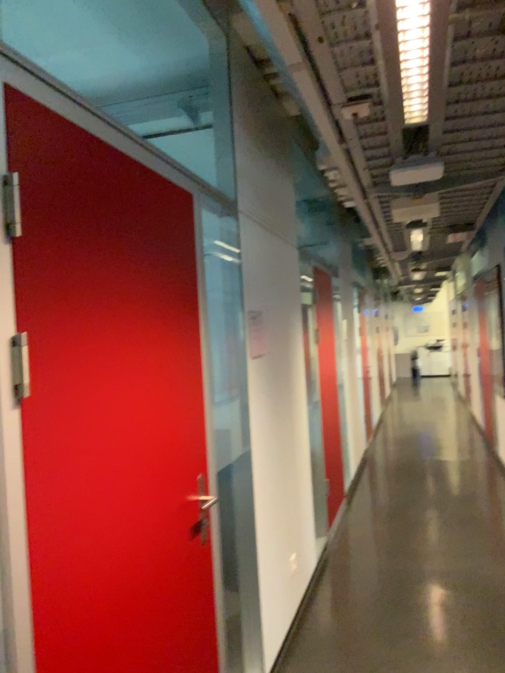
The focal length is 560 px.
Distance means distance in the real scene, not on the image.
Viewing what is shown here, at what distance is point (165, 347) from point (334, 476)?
331 centimetres

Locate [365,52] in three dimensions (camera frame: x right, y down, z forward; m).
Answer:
(0.31, -0.74, 1.50)

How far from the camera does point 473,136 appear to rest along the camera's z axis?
7.18ft

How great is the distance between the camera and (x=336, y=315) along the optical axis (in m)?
4.86

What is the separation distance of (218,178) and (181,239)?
0.75m

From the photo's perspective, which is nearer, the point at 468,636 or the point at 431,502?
the point at 468,636

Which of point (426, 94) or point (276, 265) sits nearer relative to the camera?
point (426, 94)

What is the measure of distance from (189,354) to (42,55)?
2.04 m

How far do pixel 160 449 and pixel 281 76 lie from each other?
2073 millimetres

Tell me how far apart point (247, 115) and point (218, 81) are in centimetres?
26

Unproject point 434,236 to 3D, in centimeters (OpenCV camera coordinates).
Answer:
(136, -69, 417)

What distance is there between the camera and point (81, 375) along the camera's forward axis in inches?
49.6

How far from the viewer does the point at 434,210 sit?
3.35 meters

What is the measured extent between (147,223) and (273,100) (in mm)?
1891

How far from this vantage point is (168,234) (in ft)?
5.81

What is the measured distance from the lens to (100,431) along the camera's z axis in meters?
1.32

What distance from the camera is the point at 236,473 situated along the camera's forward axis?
7.77ft

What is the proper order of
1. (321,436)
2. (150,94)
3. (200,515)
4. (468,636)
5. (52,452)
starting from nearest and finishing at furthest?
1. (52,452)
2. (200,515)
3. (468,636)
4. (150,94)
5. (321,436)

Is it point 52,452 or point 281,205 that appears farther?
point 281,205

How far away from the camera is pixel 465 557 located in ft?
12.4

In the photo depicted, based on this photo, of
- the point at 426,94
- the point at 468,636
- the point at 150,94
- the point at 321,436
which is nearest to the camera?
the point at 426,94

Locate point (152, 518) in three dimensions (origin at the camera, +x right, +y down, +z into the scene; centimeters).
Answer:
(-27, 53, 156)

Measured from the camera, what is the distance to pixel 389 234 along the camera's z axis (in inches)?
160
